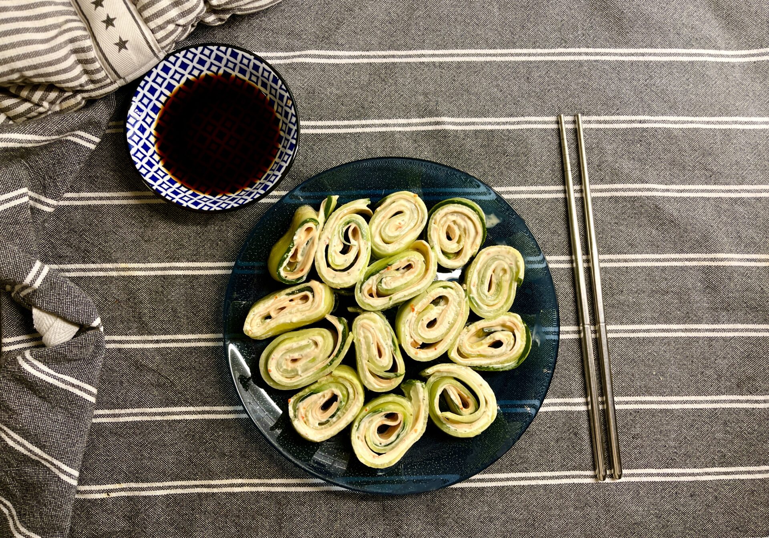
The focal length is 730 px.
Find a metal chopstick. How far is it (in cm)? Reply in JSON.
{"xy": [583, 310], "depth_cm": 46.5}
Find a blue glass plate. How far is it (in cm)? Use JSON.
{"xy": [433, 446], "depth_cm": 43.4}
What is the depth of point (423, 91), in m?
0.483
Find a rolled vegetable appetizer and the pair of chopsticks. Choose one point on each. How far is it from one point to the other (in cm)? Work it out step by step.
Rolled vegetable appetizer: pixel (304, 355), depth ≈ 42.8 cm
Pair of chopsticks: pixel (586, 310), depth ≈ 46.7 cm
Difference in the image plane ≈ 17.8 cm
Depth difference = 46.7 - 42.8 = 3.9 cm
Straight-line distance = √(difference in the image plane² + depth difference²) = √(17.8² + 3.9²) = 18.2 cm
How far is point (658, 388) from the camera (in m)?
0.471
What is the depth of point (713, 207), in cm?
48.7
